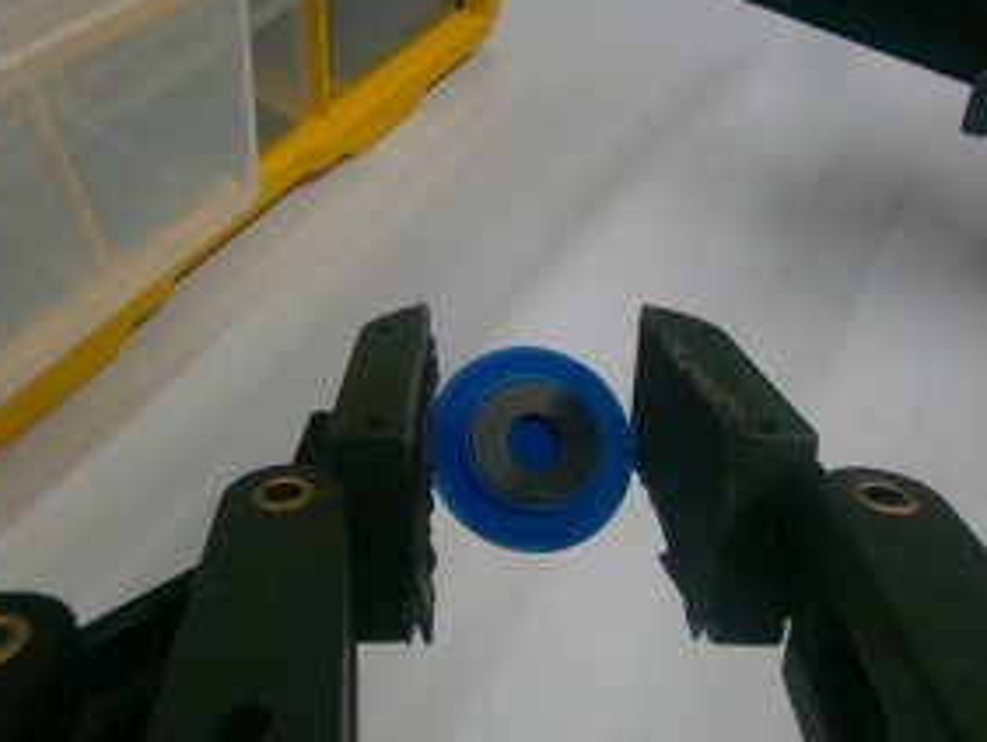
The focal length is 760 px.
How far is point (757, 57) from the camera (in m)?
0.452
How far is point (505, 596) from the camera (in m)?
0.242
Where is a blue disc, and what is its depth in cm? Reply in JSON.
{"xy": [533, 425], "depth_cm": 9.1}
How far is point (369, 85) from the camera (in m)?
0.359
